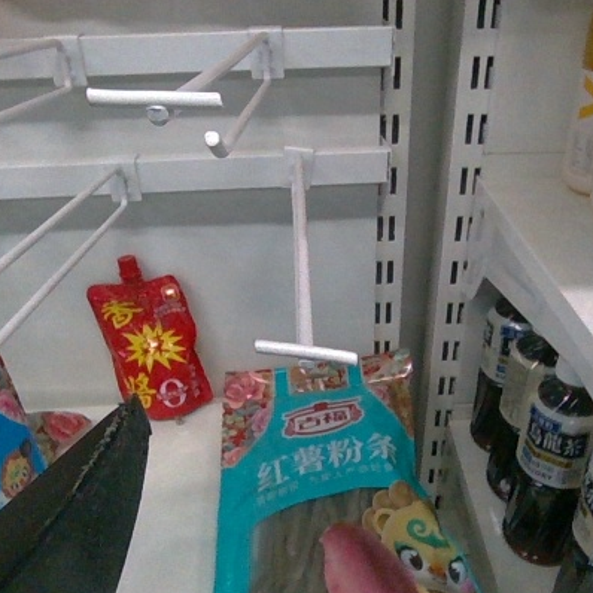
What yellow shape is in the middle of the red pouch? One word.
Starburst
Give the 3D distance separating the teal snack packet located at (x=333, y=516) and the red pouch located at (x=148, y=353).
About 0.256 m.
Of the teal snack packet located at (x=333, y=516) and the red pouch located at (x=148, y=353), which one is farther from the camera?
The red pouch.
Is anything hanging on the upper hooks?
No, they're empty
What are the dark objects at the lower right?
Bottles of dark drink
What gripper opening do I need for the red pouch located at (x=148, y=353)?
About 0.091 m.
